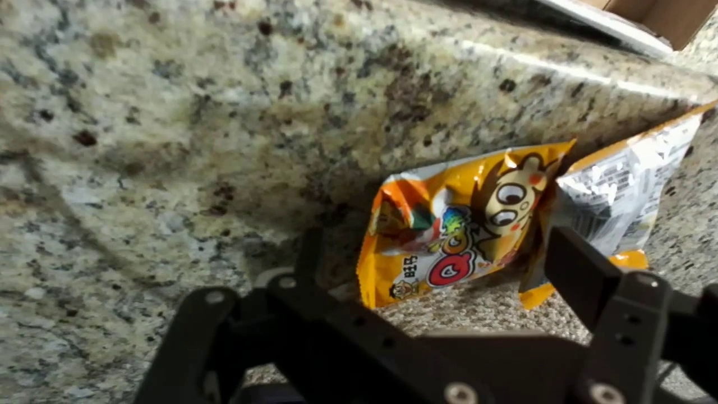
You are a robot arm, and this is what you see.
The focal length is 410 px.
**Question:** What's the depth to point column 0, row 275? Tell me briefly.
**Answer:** The depth is 16.2 cm.

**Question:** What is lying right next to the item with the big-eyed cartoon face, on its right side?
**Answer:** Packet

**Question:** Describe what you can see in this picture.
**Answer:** Two small shiny packets, one orange with a cartoon character and one showing its silvery side with orange edges, lie on a speckled stone surface near your black gripper, with part of a brown and white box at the top right.

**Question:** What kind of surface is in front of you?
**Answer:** Speckled, granite-like stone

